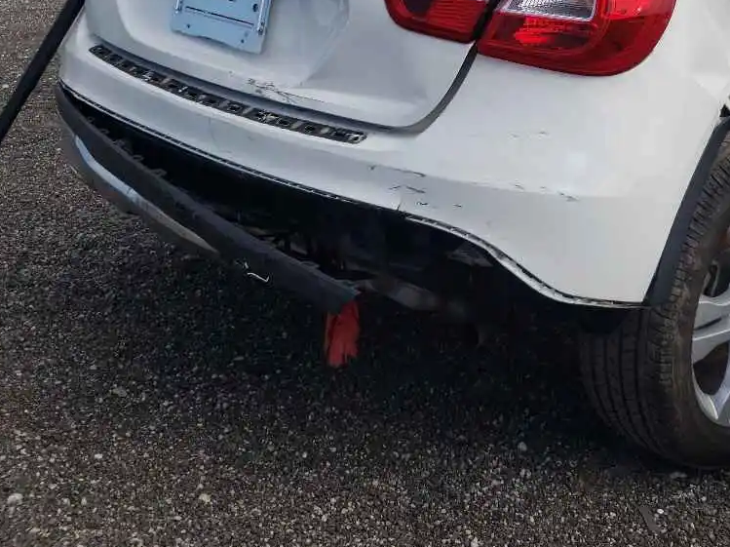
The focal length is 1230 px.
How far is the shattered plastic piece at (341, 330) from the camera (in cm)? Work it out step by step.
Edge pixels: (345, 304), (344, 365)
True size ≈ 13.0 cm
Size in the image = √((345 - 344)² + (365 - 304)²) = 61 px
Depth = focal length · true size / size in the image = 1230 · 13.0 / 61 = 262.1 cm
